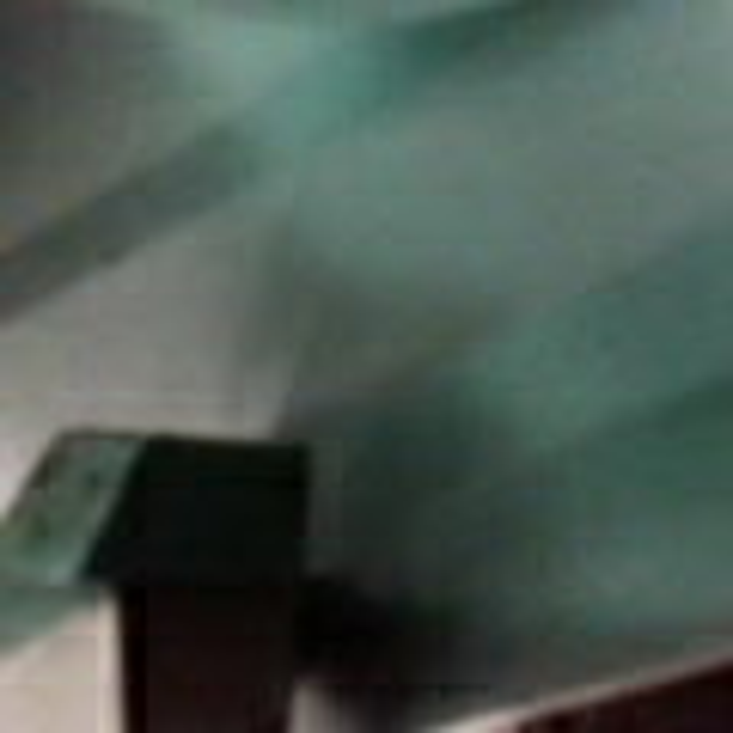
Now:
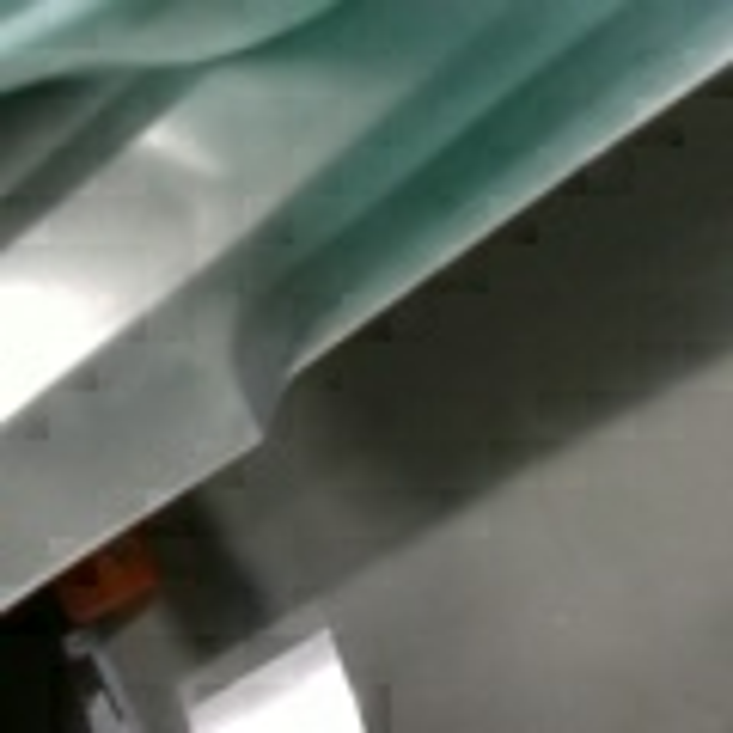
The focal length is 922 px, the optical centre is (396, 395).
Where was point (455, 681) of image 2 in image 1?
out of view
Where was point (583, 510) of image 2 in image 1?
out of view
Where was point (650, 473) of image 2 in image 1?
out of view
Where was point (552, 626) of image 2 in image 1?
out of view
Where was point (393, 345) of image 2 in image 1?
out of view
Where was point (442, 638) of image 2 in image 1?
out of view
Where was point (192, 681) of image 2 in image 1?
out of view
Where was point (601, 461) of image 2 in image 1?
out of view
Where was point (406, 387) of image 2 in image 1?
out of view
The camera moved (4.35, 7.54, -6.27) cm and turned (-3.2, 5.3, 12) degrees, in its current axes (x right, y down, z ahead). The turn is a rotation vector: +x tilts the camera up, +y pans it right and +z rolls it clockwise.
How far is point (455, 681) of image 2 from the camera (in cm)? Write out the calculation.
In image 1: out of view, so can't triangulate
Estimated depth ≈ 18.5 cm
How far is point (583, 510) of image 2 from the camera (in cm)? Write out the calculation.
In image 1: out of view, so can't triangulate
Estimated depth ≈ 17.5 cm
